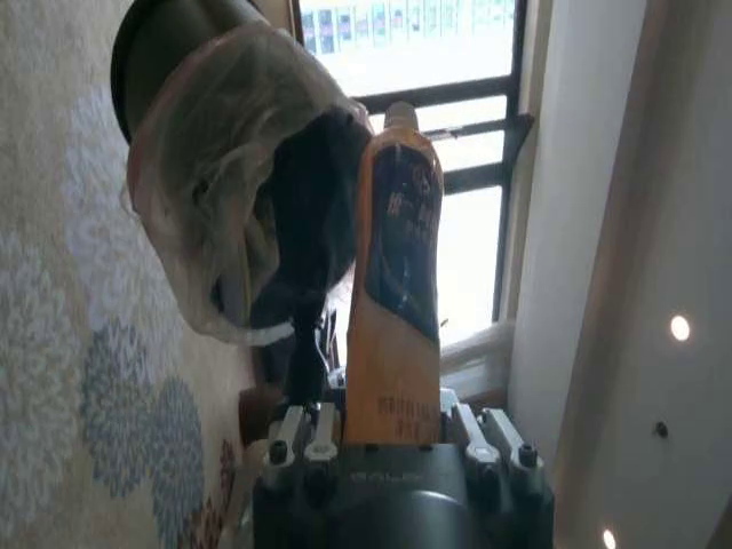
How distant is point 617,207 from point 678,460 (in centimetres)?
119.0

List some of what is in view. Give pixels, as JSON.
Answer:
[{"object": "wrapper", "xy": [398, 287]}, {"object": "bagged bin", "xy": [223, 172]}]

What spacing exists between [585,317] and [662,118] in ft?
3.430

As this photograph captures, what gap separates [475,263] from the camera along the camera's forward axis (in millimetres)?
3800

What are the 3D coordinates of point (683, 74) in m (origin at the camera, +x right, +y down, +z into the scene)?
(1.651, -0.807, 1.927)

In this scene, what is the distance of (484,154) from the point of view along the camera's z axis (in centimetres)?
333.1

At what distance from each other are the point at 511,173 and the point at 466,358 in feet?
4.894

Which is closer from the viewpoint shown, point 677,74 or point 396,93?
point 677,74

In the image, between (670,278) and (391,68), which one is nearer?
(670,278)

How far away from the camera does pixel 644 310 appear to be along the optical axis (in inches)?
91.52

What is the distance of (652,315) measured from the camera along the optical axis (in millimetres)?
2272

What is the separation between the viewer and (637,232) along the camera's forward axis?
7.573ft

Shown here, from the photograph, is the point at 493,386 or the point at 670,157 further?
the point at 493,386

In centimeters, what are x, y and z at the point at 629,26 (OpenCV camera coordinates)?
(142.3, -103.6, 200.1)

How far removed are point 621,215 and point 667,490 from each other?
131.5 cm

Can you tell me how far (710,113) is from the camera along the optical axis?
1.826 m

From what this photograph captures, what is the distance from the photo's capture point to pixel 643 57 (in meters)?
1.982

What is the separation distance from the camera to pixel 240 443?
1692mm
